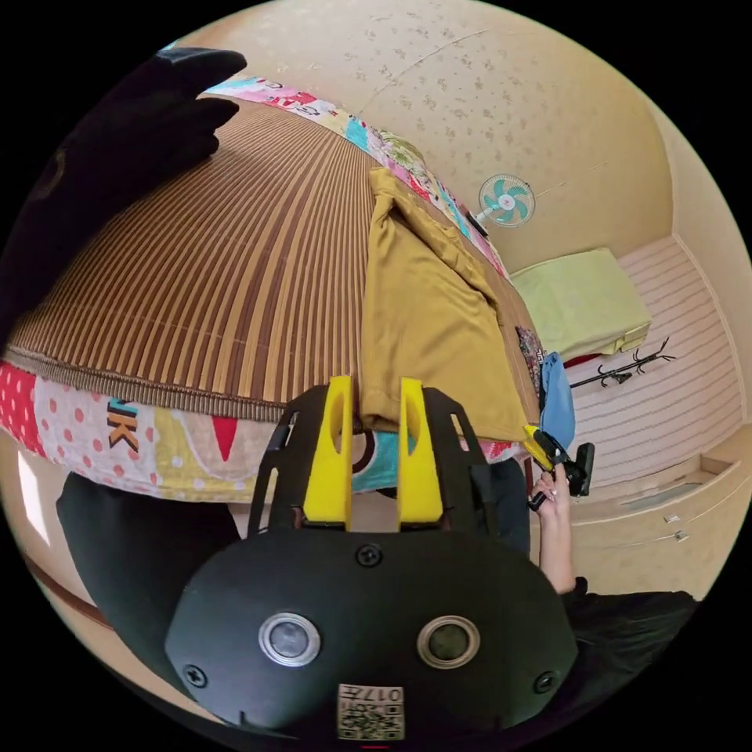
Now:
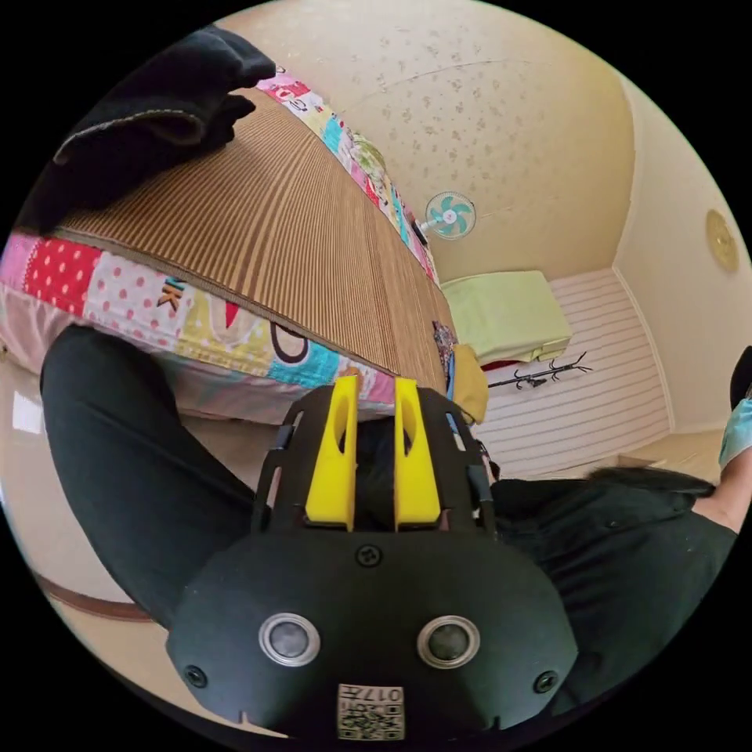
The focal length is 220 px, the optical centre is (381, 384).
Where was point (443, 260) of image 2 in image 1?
[508, 250]
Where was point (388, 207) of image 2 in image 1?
[440, 201]
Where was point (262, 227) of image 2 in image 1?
[267, 253]
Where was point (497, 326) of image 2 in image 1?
[574, 317]
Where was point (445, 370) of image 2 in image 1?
[535, 384]
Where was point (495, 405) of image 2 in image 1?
[580, 406]
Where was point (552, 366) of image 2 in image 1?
[636, 357]
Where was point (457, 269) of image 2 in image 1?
[524, 259]
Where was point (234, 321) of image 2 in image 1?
[234, 445]
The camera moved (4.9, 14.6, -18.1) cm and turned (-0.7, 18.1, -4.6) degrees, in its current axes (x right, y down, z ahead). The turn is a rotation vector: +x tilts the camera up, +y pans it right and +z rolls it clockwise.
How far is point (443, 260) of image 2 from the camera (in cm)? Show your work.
In image 1: (508, 250)
Lens distortion: too large to triangulate
Depth ≈ 281.7 cm
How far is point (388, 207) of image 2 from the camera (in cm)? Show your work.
In image 1: (440, 201)
Lens distortion: too large to triangulate
Depth ≈ 137.3 cm
